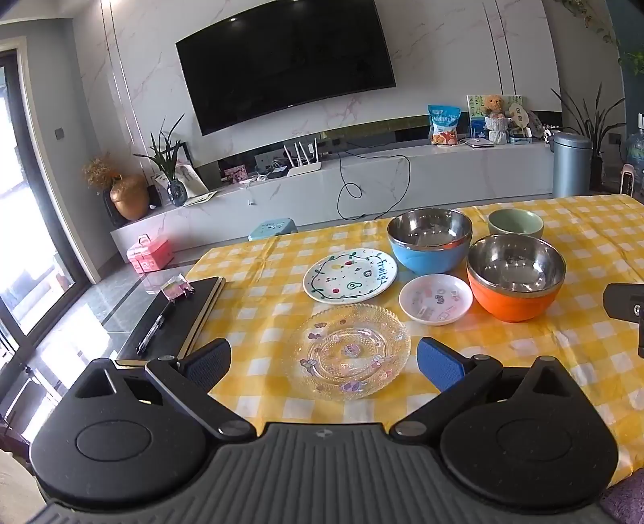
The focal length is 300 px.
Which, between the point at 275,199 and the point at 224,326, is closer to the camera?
the point at 224,326

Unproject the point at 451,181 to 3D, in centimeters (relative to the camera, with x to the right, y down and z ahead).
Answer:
(71.4, -48.4, 151.0)

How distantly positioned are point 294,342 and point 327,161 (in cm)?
148.9

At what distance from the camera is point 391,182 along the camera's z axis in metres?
1.57

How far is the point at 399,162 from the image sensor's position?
1.50m

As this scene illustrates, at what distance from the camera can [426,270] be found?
40.4 centimetres

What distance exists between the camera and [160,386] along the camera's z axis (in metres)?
0.08

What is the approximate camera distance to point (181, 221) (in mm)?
1852

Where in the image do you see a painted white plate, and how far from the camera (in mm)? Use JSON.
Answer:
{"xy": [349, 274], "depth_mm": 477}

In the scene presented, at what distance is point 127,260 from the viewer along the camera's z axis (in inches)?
82.63

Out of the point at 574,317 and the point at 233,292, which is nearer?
the point at 574,317

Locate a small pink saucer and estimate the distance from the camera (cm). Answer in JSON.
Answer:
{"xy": [435, 299], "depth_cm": 38.4}

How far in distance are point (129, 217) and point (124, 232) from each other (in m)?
0.12

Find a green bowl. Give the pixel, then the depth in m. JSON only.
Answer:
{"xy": [516, 222], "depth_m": 0.437}

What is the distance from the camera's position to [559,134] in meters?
1.17

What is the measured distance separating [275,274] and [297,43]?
4.895ft

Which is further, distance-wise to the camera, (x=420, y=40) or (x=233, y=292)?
(x=420, y=40)

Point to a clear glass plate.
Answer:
(351, 352)

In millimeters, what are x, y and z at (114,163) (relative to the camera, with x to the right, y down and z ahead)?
(-1680, -845, 1881)

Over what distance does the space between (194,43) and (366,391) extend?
2.02 meters

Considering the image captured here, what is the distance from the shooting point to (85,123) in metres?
1.73
